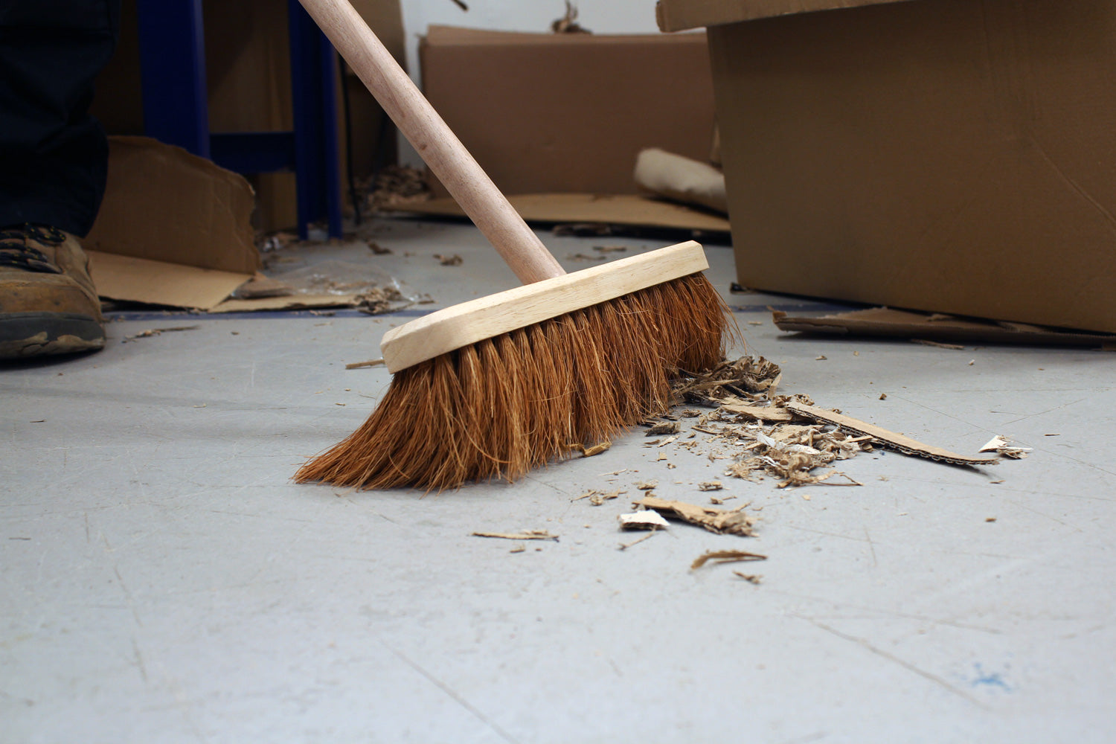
<question>So how long's the coconut fiber bristle located at (x=533, y=390)?
[A] 60.2 cm [B] 32.0 cm</question>
<answer>B</answer>
<question>Depth reading at the coconut fiber bristle located at (x=533, y=390)?
[A] 175.3 cm [B] 88.8 cm</question>
<answer>B</answer>
<question>how big is the wooden broom block lengthwise
[A] 23.5 cm [B] 39.6 cm [C] 13.9 cm [D] 8.3 cm</question>
<answer>A</answer>
<question>I'd like the distance from the camera to the wooden broom block.
[A] 89.6 cm [B] 147.4 cm</question>
<answer>A</answer>
